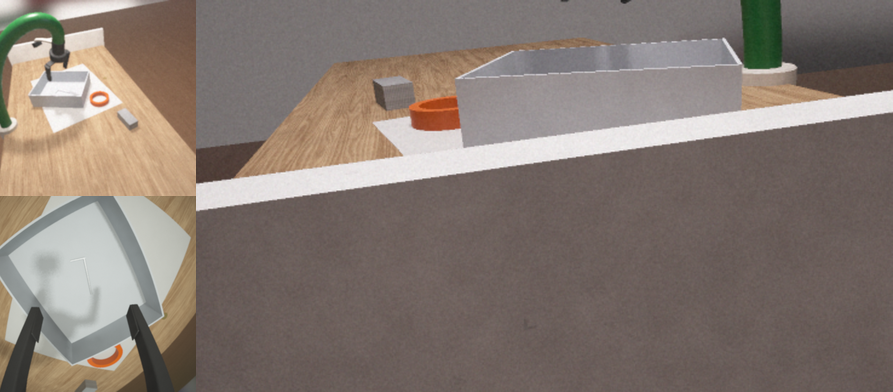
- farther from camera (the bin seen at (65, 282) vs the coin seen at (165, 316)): coin
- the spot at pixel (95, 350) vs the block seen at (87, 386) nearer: spot at pixel (95, 350)
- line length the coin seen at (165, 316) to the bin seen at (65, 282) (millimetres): 297
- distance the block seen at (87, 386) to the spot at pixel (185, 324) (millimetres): 398
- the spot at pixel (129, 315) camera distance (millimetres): 149
